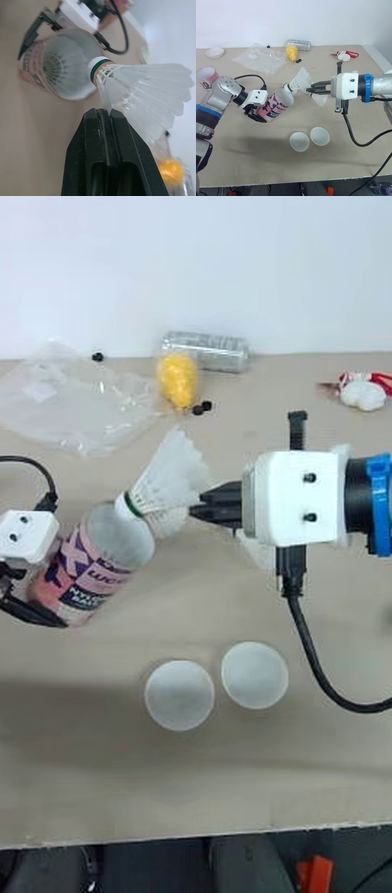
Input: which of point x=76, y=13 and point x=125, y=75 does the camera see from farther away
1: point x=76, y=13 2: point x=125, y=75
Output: 1: point x=76, y=13
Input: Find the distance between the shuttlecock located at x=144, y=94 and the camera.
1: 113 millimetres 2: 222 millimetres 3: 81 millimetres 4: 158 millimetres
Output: 1: 113 millimetres
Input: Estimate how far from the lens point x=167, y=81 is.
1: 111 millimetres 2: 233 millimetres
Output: 1: 111 millimetres
